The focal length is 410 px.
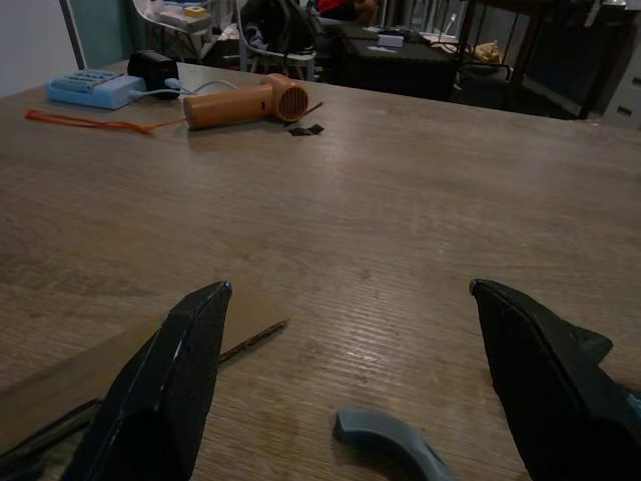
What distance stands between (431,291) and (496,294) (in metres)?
0.14

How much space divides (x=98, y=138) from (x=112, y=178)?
87mm

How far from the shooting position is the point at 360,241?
26.6 cm

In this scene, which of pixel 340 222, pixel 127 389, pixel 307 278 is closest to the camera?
pixel 127 389

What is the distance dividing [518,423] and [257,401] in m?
0.11

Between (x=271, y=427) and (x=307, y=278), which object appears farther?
(x=307, y=278)

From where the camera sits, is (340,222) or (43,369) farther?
(340,222)

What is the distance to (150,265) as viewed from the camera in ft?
0.75

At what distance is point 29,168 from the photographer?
0.31m

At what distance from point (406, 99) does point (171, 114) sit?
299 millimetres

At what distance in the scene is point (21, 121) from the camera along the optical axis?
389 mm

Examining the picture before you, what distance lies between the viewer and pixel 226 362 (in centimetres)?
17.8

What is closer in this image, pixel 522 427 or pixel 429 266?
pixel 522 427

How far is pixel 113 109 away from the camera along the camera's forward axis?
0.43 meters

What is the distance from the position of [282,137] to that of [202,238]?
7.16 inches

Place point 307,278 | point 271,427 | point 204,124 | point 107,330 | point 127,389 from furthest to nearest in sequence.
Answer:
point 204,124
point 307,278
point 107,330
point 271,427
point 127,389

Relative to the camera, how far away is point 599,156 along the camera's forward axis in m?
0.42

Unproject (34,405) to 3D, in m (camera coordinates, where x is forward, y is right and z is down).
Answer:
(0.153, -0.106, 0.062)

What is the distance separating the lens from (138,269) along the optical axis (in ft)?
0.74

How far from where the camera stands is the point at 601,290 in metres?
0.24

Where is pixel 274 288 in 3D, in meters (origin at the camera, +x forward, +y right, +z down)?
(0.222, -0.025, 0.028)

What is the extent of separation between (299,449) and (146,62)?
45.8 centimetres

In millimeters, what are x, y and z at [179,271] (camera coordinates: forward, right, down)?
(227, -78, 19)
